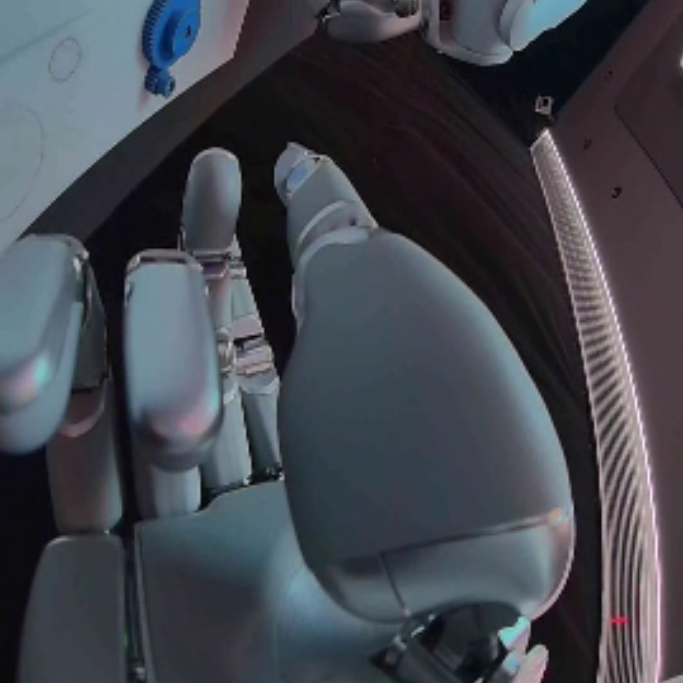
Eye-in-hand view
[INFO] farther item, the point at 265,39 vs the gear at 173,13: point at 265,39
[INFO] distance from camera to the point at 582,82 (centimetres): 219.5
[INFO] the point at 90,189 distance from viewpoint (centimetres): 23.5
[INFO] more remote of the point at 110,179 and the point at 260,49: point at 260,49
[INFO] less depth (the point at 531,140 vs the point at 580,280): point at 580,280
